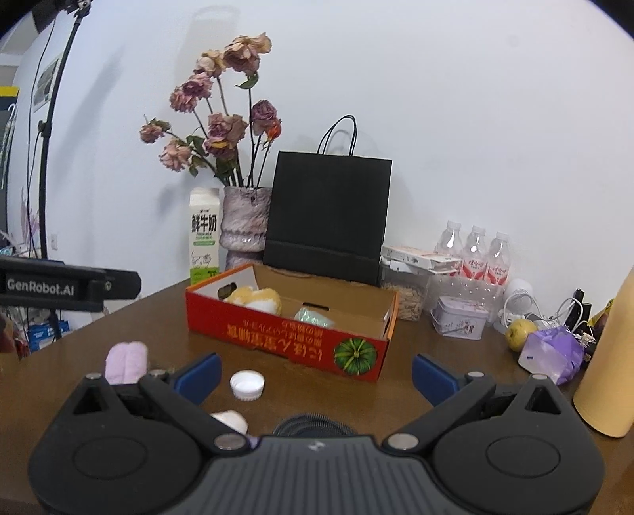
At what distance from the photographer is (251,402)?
0.324 m

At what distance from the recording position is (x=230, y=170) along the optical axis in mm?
616

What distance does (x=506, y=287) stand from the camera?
588 mm

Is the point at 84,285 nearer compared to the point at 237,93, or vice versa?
the point at 84,285

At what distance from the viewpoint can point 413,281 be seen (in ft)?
1.931

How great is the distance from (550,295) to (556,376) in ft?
1.056

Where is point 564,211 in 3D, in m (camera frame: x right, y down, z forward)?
(0.613, -0.185, 0.524)

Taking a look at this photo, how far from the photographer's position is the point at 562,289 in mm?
572

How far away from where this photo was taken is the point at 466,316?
0.538 m

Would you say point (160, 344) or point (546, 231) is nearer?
point (160, 344)

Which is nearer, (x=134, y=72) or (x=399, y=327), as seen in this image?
(x=399, y=327)

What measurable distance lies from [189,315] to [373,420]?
0.332 metres

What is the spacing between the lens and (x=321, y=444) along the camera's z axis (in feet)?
0.180

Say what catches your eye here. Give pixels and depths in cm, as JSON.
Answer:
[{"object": "yellow-white plush", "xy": [255, 299], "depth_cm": 49.7}, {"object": "apple", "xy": [520, 334], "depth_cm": 47.4}, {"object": "red cardboard box", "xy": [277, 336], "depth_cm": 41.0}, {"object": "purple bag", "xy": [553, 354], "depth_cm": 37.8}, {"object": "small tin", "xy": [460, 317], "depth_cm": 54.1}, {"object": "white bottle cap", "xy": [247, 384], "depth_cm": 33.2}]

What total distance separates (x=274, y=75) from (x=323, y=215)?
43.6cm

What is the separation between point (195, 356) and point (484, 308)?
0.553m

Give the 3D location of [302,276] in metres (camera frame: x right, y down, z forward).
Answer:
(-0.033, -0.019, 0.622)

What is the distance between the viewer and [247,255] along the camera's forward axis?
0.663 m
